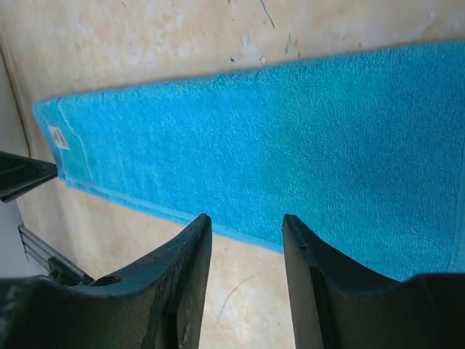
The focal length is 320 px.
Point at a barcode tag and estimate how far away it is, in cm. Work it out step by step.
Location: (61, 143)
Edge pixels: (52, 126), (64, 149)
Apparent size = √((64 - 52)² + (149 - 126)²) = 26 px
Actual size ≈ 3.3 cm
Depth = focal length · actual size / apparent size = 320 · 3.3 / 26 = 40.6 cm
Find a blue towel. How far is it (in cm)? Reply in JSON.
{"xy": [358, 141], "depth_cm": 16.3}
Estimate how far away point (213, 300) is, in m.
0.298
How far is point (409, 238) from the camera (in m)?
0.159
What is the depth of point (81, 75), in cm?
34.8
